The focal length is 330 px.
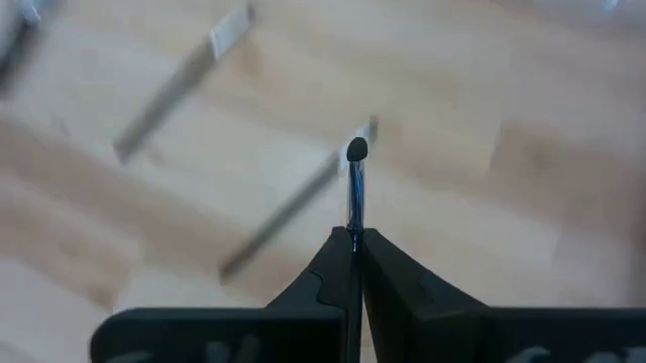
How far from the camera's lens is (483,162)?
0.716 feet

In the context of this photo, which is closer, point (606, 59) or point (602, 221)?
point (602, 221)

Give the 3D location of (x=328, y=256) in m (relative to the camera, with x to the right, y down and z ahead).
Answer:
(0.001, 0.019, 0.083)

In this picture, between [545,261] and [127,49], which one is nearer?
[545,261]

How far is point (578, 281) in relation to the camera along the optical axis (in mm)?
195

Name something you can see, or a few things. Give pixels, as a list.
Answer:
- thin dark-handled makeup brush (355,187)

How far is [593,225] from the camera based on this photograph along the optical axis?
202 millimetres

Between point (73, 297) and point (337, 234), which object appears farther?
point (73, 297)

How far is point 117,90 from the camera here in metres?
0.25

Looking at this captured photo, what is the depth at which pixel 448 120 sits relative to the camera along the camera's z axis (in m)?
0.23

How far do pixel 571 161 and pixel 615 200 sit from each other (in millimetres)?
34

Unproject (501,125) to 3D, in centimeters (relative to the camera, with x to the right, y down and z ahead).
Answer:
(12.2, -4.0, 22.4)

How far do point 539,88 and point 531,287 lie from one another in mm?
137

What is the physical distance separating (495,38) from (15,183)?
1.217ft

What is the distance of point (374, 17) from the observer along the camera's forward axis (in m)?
0.26

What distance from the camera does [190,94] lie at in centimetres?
24.9

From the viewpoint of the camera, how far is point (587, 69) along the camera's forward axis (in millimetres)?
230
